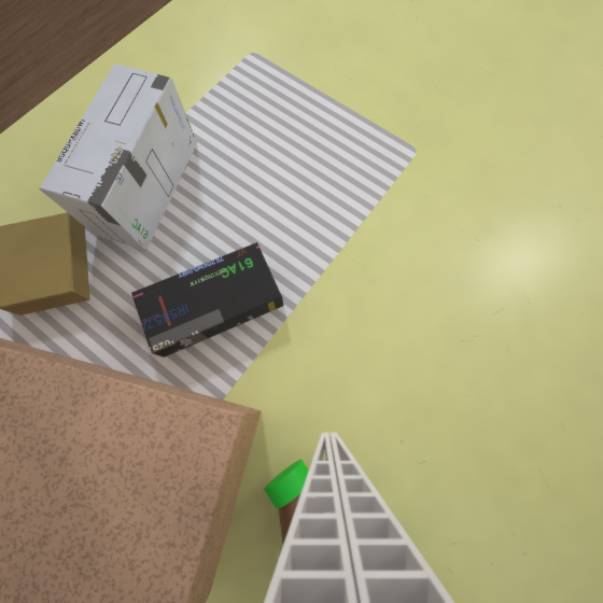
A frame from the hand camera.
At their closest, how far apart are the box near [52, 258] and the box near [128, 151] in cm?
0.9

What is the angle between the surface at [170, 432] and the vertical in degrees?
90

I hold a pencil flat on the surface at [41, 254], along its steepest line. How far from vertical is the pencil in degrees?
90

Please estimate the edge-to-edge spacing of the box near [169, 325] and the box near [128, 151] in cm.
4.3

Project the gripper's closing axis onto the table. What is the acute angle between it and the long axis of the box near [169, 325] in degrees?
24

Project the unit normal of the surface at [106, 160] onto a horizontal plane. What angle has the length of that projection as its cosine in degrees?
90

